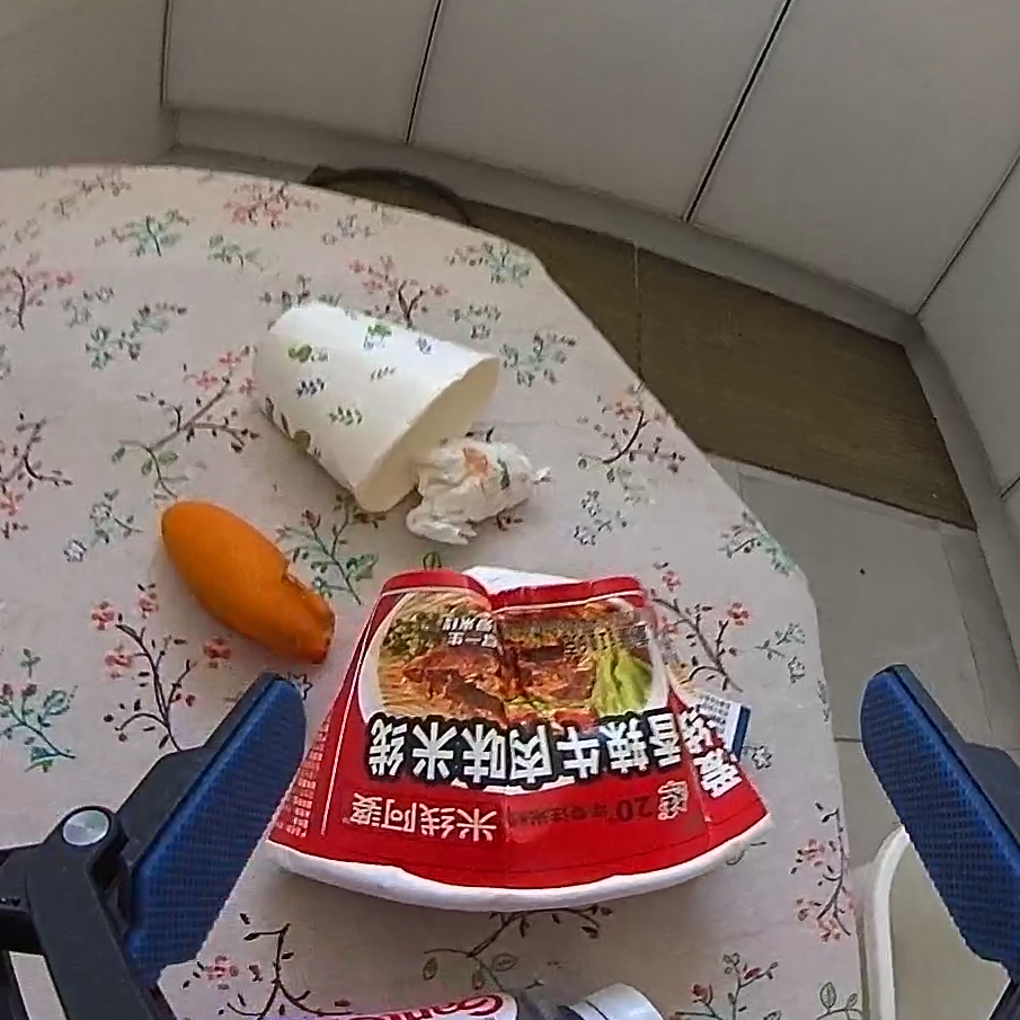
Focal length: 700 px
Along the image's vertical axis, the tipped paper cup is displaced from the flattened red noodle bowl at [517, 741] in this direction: up.
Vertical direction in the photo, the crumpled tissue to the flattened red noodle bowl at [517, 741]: down.
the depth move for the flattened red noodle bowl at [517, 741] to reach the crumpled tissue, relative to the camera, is farther
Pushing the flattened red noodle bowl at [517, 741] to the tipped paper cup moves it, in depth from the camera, farther
